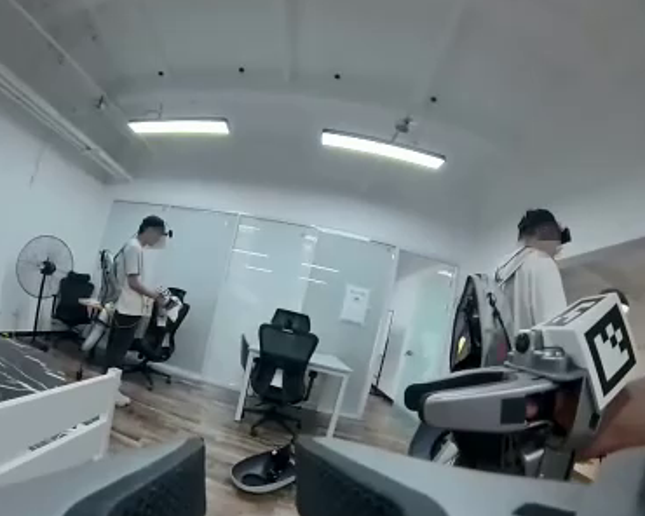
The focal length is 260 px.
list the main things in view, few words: two people, office chairs, white table, standing fan, ceiling lights, gripper with square marker
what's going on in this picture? Two people wearing caps and headgear stand in an office-like room with glass panels, office chairs, a white table and a standing fan, with a gripper carrying a black-and-white marker at the right.
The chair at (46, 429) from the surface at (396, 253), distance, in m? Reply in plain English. Best guess: 3.75 meters.
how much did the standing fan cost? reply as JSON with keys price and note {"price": null, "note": "can't tell the price from a photo"}
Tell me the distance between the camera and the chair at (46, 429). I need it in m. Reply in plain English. 0.22 meters.
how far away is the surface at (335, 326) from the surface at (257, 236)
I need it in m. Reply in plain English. 1.54 meters or so.
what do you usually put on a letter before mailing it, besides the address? a postage stamp
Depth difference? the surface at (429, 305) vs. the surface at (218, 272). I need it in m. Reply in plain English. Approximately 0.65 meters.
